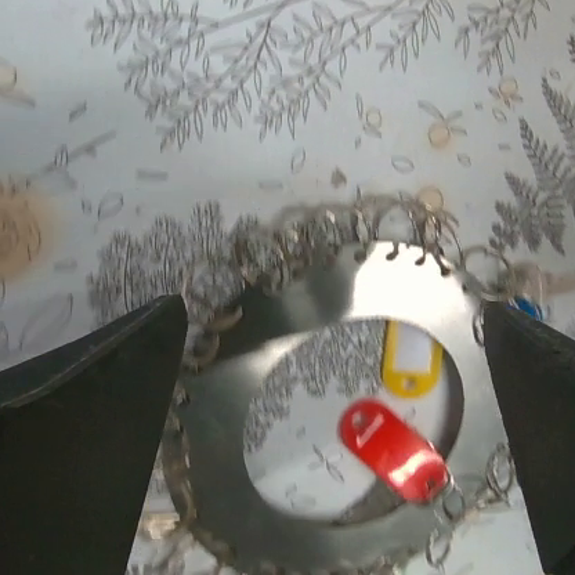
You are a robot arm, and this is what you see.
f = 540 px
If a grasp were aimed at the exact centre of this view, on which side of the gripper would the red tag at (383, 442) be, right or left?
right
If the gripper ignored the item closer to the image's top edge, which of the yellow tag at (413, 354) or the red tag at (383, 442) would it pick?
the red tag
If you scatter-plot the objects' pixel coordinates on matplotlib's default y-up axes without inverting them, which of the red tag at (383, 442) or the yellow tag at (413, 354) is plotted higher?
the red tag
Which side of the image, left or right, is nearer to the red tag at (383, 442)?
right
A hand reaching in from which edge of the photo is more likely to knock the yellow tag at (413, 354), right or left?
right
